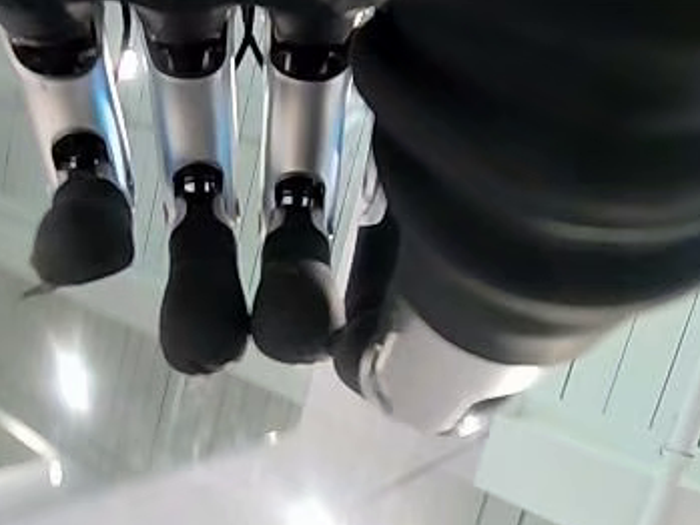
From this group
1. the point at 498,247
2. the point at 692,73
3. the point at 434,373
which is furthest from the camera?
the point at 434,373

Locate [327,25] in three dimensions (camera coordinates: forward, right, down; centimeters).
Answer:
(12.7, -0.5, -4.8)

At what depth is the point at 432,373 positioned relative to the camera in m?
0.107

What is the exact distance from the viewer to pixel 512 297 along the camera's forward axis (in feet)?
0.269

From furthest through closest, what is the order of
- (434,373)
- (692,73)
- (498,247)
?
(434,373) > (498,247) > (692,73)

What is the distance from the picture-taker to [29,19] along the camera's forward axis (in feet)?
0.308

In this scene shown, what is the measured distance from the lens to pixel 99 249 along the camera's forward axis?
0.404 feet

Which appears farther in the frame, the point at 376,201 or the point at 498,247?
the point at 376,201

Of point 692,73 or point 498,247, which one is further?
point 498,247

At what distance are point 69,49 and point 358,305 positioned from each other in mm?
74

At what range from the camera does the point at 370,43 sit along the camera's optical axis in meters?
0.071

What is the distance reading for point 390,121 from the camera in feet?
0.244

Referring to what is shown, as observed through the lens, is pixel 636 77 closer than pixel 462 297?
Yes

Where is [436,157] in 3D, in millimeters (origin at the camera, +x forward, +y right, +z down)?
(72, 9, -12)

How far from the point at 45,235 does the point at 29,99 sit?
28 mm

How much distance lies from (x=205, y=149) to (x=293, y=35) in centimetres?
3.2

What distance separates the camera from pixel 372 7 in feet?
0.220

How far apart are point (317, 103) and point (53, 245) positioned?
6.6cm

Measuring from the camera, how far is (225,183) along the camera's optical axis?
0.488 ft

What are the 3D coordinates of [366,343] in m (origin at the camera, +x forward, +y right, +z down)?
(0.119, 0.003, 0.016)

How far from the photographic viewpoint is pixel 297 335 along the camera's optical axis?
0.138m
